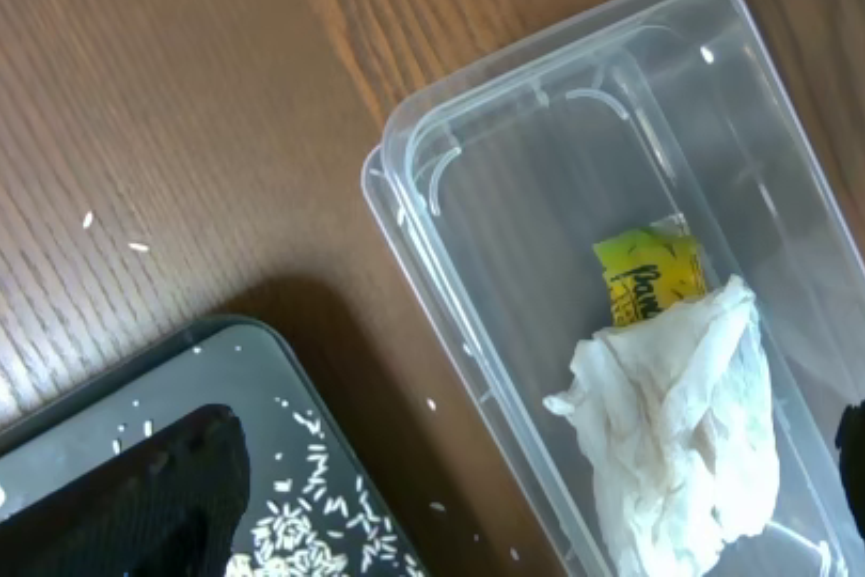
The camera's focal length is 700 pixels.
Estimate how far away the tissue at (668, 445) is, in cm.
32.1
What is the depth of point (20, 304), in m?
0.267
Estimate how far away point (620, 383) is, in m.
0.294
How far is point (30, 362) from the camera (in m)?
0.267
